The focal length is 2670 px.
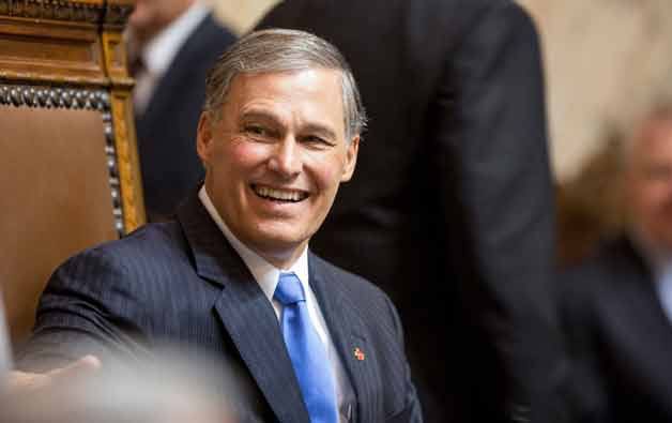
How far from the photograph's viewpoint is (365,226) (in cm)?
586

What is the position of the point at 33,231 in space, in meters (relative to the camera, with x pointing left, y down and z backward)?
(0.48, 0.03, -4.25)

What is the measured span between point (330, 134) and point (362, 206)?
1.96 m

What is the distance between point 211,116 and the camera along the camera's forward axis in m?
3.96

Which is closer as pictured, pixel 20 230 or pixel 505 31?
pixel 20 230

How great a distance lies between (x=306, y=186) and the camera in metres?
3.90

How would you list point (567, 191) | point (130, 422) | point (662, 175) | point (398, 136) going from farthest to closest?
point (567, 191), point (662, 175), point (398, 136), point (130, 422)

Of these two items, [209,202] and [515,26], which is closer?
[209,202]

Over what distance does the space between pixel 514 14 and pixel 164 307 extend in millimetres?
2499

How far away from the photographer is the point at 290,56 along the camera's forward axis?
3.77 metres

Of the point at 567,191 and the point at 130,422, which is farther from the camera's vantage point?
the point at 567,191

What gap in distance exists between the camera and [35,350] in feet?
11.2

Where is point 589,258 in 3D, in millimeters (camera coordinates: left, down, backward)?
(-752, 140, -7937)

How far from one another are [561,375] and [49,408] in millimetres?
4670

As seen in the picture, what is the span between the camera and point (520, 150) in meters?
5.96

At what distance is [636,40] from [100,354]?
31.5 ft

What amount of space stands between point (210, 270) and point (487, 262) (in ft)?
6.83

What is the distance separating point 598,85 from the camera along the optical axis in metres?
12.7

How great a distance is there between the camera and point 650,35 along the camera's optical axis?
12.9 meters

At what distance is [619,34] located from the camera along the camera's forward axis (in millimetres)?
12758

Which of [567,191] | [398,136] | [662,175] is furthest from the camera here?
[567,191]

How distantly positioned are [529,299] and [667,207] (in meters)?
2.02

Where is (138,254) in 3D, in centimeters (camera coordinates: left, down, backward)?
(28, 6, -372)
